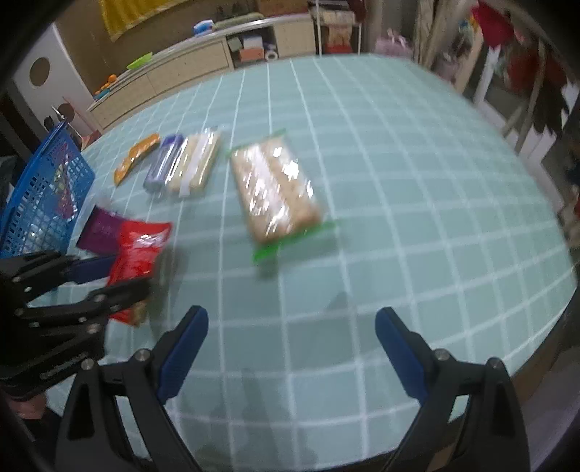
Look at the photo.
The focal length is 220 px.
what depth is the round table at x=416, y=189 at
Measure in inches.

Around 6.7 in.

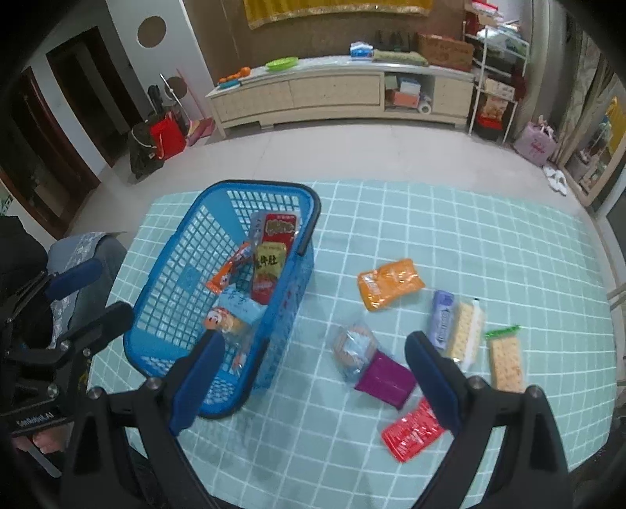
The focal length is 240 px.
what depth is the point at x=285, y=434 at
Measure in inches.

Around 9.6 in.

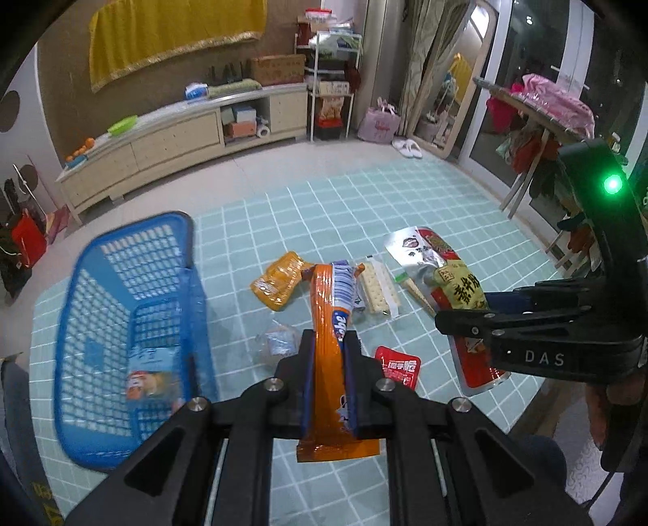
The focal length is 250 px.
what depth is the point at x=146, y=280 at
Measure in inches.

Around 10.9 in.

